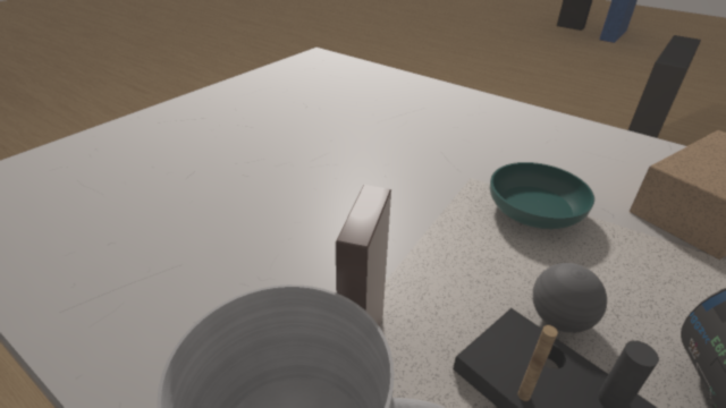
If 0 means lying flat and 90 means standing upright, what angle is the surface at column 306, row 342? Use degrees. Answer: approximately 85 degrees
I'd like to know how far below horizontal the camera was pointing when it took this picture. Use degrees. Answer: approximately 36 degrees
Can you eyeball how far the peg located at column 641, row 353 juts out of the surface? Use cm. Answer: approximately 4 cm
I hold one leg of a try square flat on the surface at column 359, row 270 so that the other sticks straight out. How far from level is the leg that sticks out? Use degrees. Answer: approximately 0 degrees
